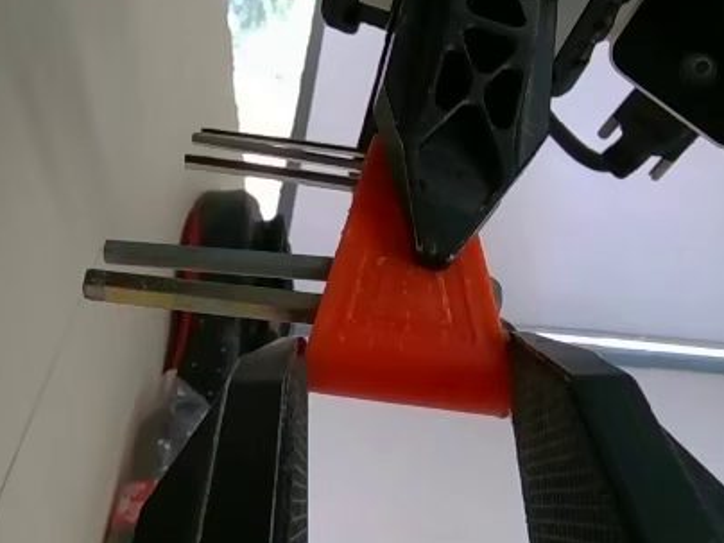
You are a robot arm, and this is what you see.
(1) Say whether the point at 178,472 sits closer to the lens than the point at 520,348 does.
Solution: yes
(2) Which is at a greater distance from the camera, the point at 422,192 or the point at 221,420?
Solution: the point at 422,192
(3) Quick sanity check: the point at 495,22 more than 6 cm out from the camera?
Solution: yes
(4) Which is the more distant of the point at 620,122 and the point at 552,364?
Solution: the point at 620,122
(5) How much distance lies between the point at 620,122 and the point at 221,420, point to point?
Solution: approximately 13.8 cm
